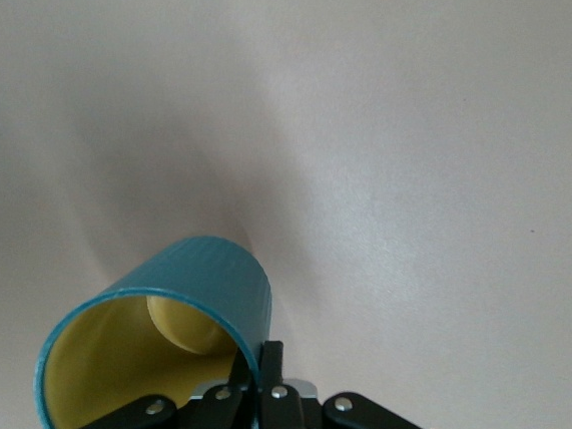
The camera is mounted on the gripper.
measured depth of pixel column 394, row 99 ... 24.5 cm
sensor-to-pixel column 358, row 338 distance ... 25.9 cm
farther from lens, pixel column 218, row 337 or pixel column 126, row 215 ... pixel column 126, row 215
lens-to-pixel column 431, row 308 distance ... 25.7 cm
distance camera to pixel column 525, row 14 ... 23.9 cm
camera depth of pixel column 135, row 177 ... 25.0 cm
